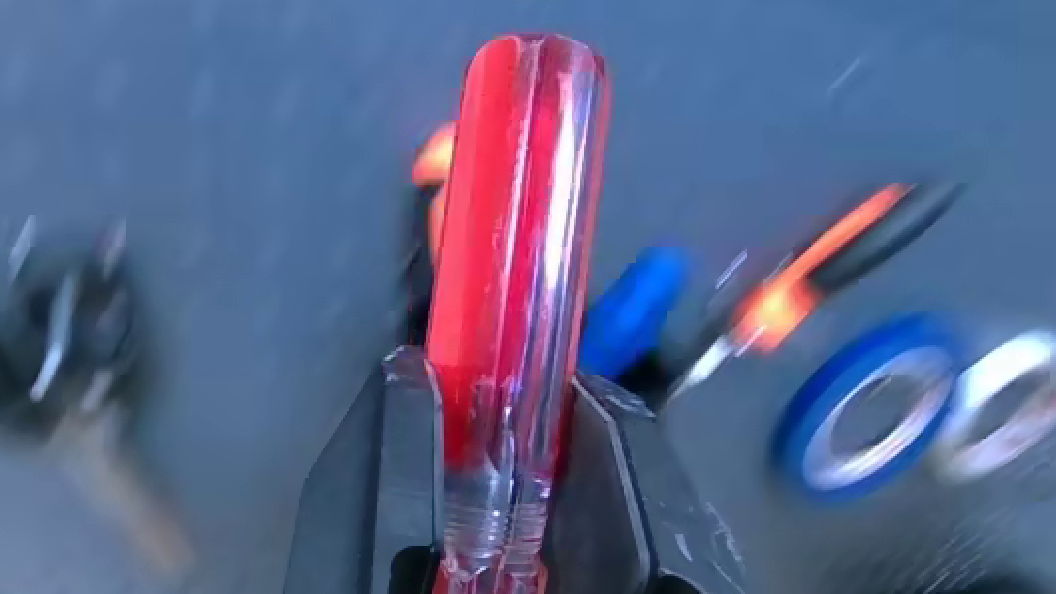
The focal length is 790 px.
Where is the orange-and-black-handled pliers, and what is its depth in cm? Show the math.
Location: (897, 212)
Edges: (675, 384), (933, 183)
Span in the image = sqrt((933 - 675)^2 + (384 - 183)^2) = 327 px
Real span ≈ 14.0 cm
Distance from the camera = focal length * real span / span in the image = 790 * 14.0 / 327 = 33.8 cm
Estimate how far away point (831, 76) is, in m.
0.292
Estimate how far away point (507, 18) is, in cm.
24.2
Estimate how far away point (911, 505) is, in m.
0.481
